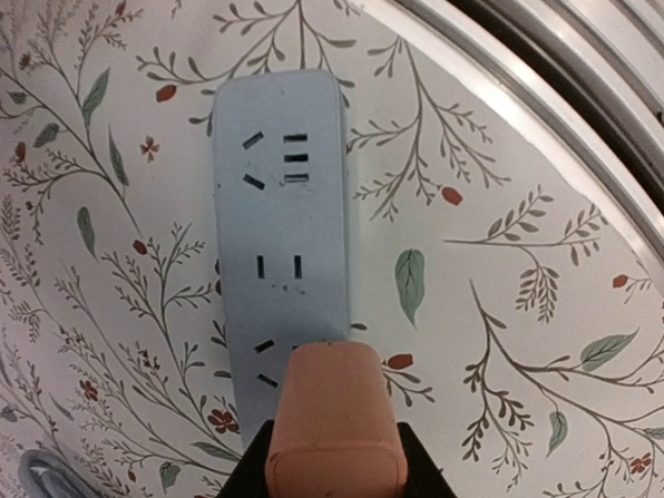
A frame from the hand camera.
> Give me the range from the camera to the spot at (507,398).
14.8 centimeters
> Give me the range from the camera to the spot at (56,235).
16.7 centimeters
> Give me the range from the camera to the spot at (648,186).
12.8 centimeters
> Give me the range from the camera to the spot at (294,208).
12.0 centimeters
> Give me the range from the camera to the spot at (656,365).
13.5 centimeters
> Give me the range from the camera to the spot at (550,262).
13.7 centimeters
